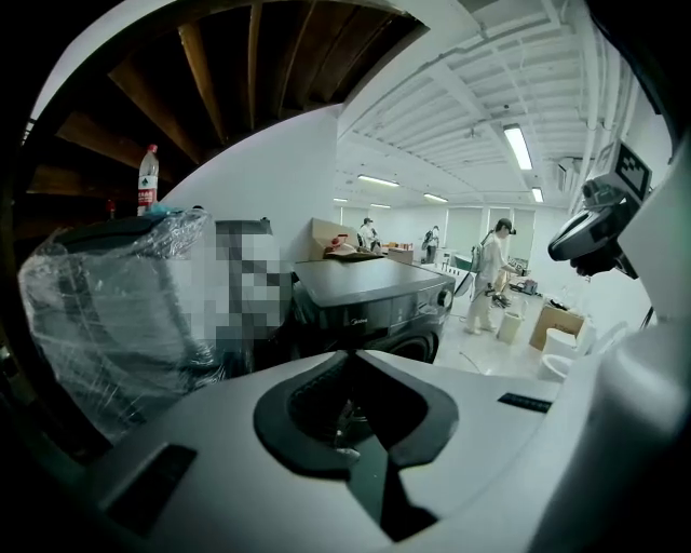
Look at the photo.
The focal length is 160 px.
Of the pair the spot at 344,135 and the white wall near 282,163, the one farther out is the spot at 344,135.
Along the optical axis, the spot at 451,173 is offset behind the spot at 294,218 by 1.61 m.
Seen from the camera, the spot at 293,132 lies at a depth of 1.27 m.
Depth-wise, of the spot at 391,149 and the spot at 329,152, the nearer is the spot at 329,152.
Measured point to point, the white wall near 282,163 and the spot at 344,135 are 1.20 m apart.
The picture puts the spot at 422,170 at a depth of 3.26 m.
